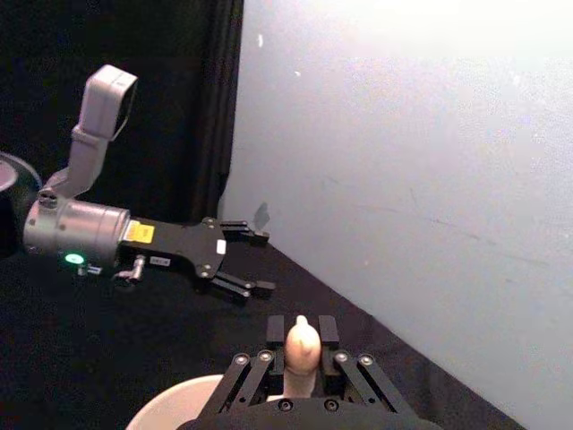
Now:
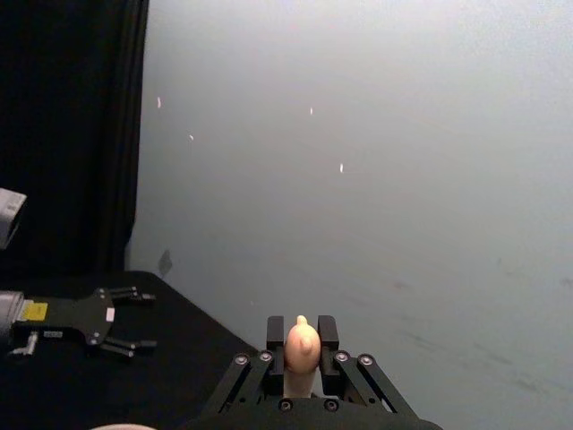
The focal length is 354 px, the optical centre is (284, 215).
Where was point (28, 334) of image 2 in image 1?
[134, 257]
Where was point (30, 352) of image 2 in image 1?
[136, 276]
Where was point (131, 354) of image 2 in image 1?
[246, 294]
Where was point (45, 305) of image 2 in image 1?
[151, 227]
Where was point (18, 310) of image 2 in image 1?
[124, 229]
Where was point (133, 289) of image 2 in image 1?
[244, 224]
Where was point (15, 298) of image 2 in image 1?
[121, 216]
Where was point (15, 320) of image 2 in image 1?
[121, 239]
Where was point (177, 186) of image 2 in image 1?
[278, 131]
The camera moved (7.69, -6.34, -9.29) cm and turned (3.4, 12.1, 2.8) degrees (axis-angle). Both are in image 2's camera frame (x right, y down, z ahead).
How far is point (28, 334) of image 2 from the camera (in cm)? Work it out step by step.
Same point in image 1: (134, 257)
Lens distortion: small
Without the rotation = (134, 257) rotated by (-3.4, -12.1, -2.8) degrees = (37, 295)
Shift in y = 295 - 334 = -39 px
Pixels from centre = 295 - 215 = 80 px
Depth = (focal length × move down - pixels from centre × move ahead) / shift = (354 × (-6.34) - 80 × (-9.29)) / (-39) = (-2244.36 - (-743.2)) / (-39) = -1501.16 / (-39) = 38.5 cm
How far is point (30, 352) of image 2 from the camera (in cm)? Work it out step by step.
Same point in image 1: (136, 276)
Lens distortion: small
Without the rotation = (136, 276) rotated by (-3.4, -12.1, -2.8) degrees = (40, 317)
Shift in y = 317 - 352 = -35 px
Pixels from centre = 317 - 215 = 102 px
Depth = (focal length × move down - pixels from centre × move ahead) / shift = (354 × (-6.34) - 102 × (-9.29)) / (-35) = (-2244.36 - (-947.58)) / (-35) = -1296.78 / (-35) = 37.1 cm
